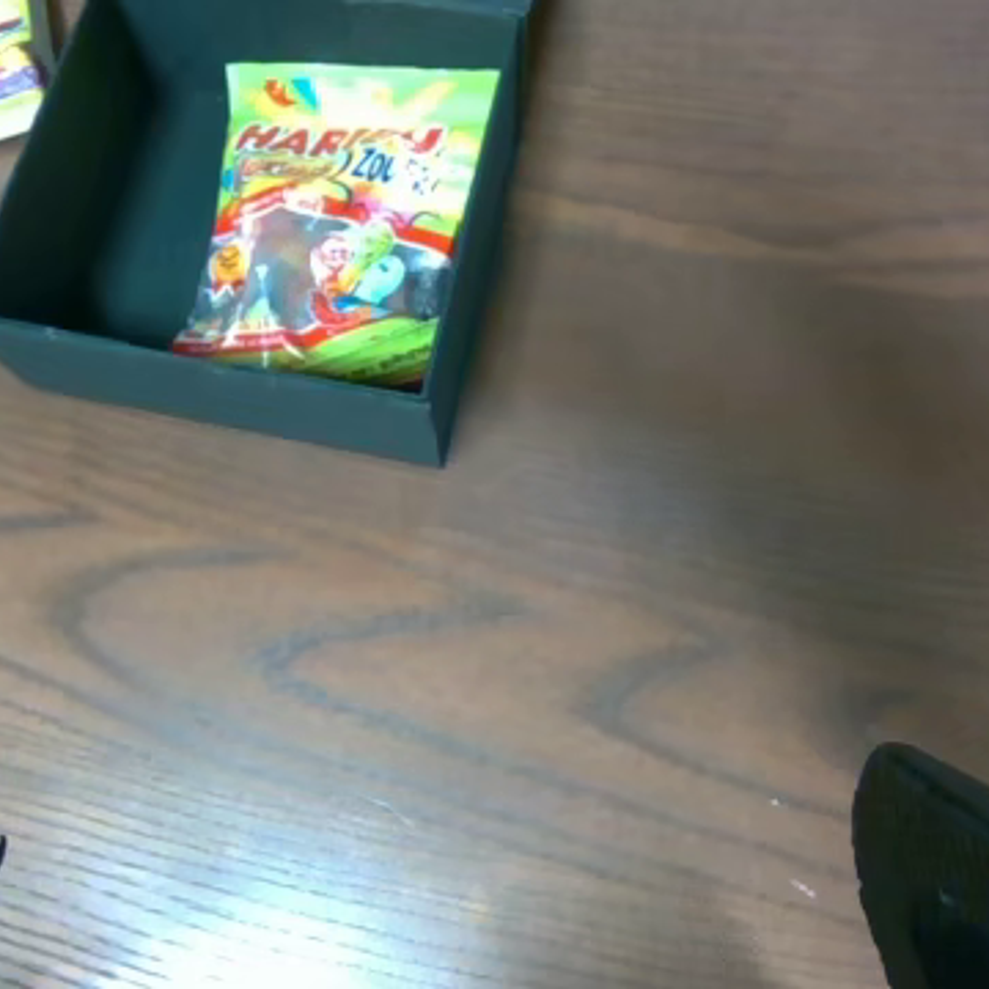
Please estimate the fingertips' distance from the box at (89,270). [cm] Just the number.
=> 40.7
